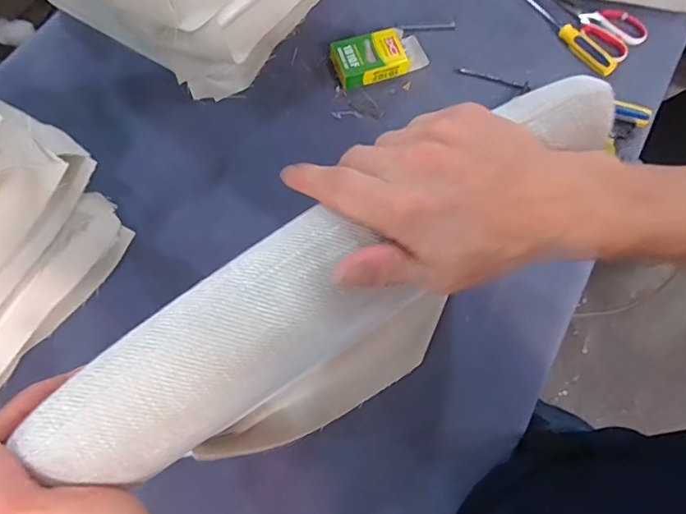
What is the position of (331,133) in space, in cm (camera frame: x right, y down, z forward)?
(-1.9, -20.0, 74.9)

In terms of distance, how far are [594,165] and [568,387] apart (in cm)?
126.1

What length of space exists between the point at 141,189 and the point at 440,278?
62.3 cm

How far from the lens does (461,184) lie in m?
0.224

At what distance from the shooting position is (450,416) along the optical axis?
581 mm

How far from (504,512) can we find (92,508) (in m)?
0.354

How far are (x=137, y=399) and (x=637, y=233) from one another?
10.25 inches

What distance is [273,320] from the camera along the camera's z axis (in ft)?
0.767

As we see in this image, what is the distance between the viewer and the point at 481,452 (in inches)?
22.56

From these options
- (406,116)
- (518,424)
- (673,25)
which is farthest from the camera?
(673,25)

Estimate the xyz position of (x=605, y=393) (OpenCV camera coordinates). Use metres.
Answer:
(0.748, 0.390, 1.330)

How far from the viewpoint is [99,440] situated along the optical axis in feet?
0.712

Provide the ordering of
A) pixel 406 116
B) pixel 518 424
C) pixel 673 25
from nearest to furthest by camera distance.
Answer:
pixel 518 424, pixel 406 116, pixel 673 25

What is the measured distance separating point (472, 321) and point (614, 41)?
0.582m

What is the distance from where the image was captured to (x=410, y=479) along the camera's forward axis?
1.805 ft

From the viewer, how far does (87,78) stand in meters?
0.775

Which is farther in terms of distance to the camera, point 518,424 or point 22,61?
point 22,61

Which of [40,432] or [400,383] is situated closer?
[40,432]

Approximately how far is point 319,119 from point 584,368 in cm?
110.2

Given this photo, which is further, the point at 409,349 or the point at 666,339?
the point at 666,339

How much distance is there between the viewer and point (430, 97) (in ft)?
2.480

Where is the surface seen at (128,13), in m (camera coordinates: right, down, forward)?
(-0.235, -0.267, 0.506)

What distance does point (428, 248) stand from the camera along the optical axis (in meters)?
0.229
